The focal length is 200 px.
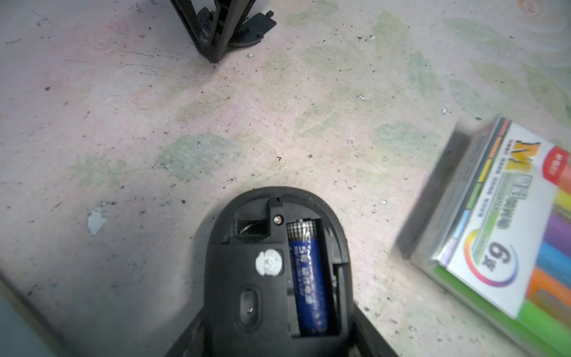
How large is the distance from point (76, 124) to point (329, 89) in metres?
0.164

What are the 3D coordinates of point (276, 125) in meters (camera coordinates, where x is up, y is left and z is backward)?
(0.040, 0.002, -0.130)

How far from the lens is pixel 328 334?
68 mm

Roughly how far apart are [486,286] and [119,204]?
183 mm

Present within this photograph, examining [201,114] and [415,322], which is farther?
[201,114]

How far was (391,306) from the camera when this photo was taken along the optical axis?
3.90 inches

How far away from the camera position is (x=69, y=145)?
12.0cm

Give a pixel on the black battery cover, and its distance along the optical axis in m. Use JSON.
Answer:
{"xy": [256, 28], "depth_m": 0.154}

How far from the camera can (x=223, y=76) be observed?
0.462 ft

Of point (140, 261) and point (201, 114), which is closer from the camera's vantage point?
point (140, 261)

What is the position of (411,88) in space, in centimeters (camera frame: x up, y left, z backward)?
(6.9, -9.5, -14.4)

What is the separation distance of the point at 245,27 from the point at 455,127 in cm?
16.4

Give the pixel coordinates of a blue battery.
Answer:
(307, 277)

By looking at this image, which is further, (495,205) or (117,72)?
(117,72)

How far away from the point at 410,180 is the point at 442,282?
53mm

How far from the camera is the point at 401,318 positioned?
98mm

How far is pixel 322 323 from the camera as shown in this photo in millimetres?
68

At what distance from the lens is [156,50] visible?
14.6 centimetres

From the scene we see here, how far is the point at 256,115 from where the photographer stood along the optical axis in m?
0.131

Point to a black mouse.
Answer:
(247, 277)
